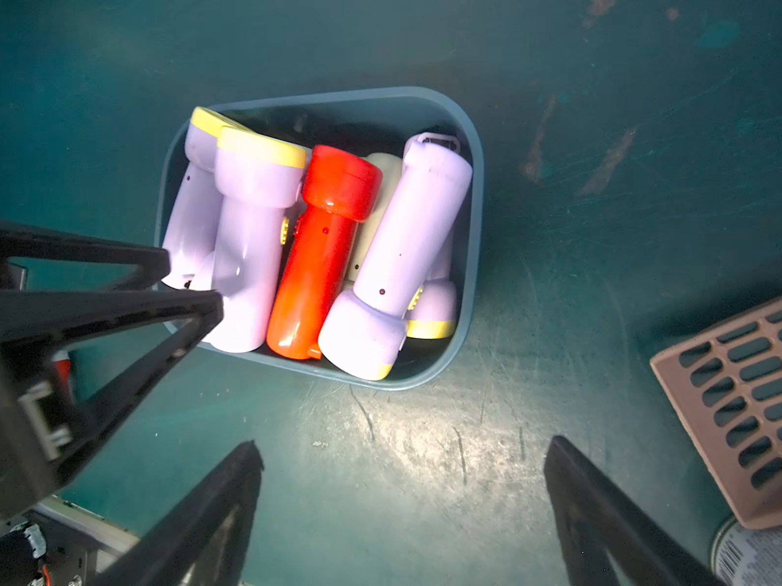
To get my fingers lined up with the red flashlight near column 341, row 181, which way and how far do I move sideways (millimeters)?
left by 34 mm
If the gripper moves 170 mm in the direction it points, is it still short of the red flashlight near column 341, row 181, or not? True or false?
false
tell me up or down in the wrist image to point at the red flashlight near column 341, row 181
up
